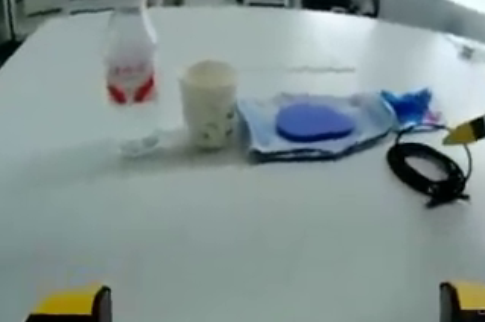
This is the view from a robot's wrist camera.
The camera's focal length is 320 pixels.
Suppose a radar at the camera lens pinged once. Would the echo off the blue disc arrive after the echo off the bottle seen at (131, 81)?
yes

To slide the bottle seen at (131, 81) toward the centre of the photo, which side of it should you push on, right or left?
left

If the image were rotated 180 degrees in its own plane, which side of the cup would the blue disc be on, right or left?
left

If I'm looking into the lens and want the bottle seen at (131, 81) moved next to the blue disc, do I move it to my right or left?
left

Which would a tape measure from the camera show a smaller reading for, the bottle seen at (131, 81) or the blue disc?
the bottle

